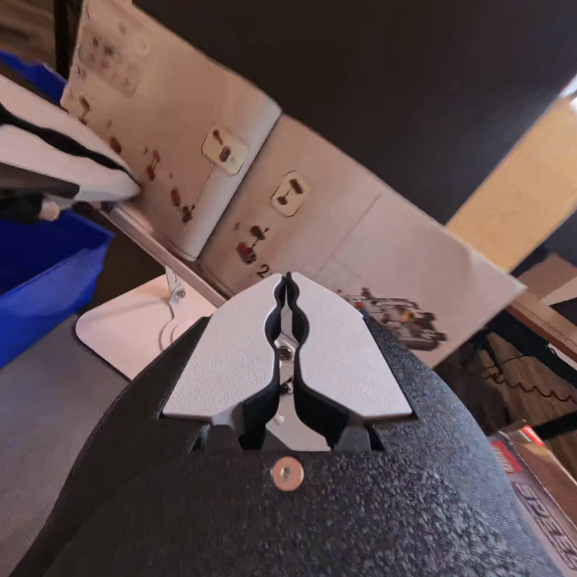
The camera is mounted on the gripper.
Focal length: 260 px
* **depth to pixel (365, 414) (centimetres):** 6.3
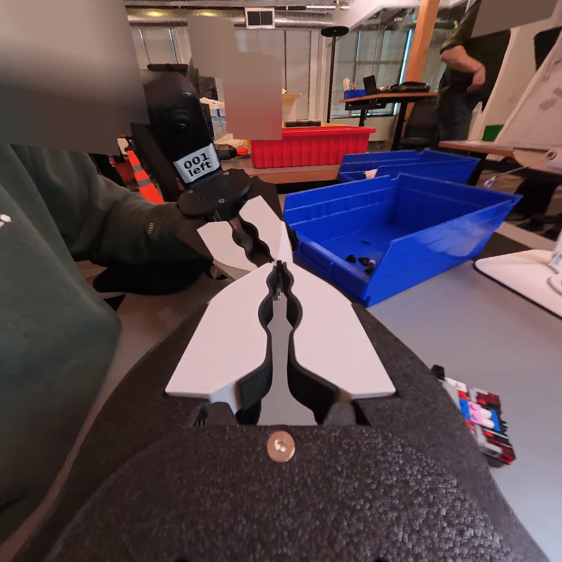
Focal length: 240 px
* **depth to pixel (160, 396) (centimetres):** 6.3
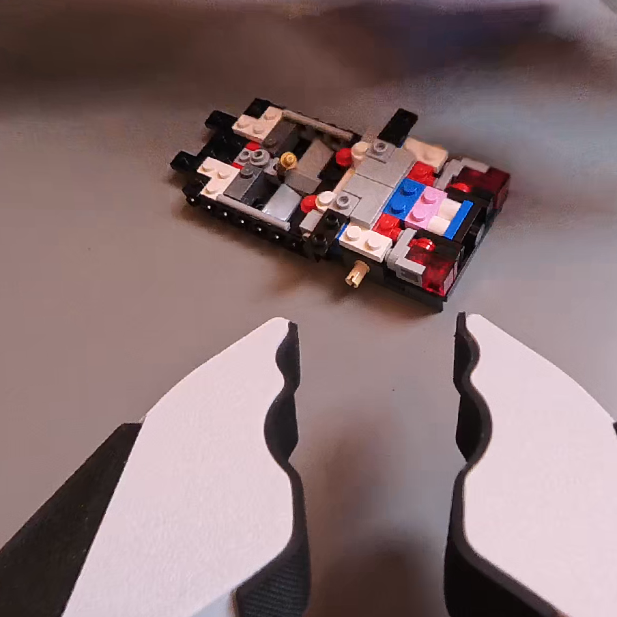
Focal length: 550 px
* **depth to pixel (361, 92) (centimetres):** 24.5
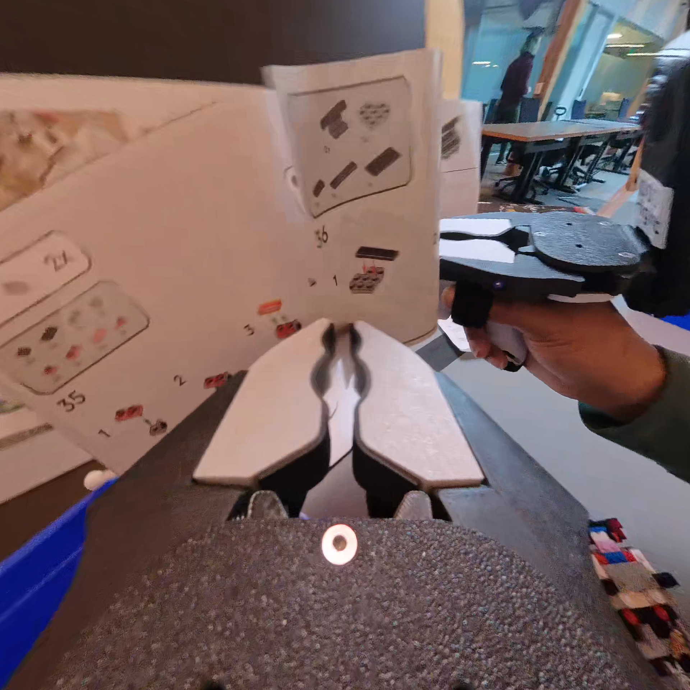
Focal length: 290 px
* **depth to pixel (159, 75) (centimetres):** 12.2
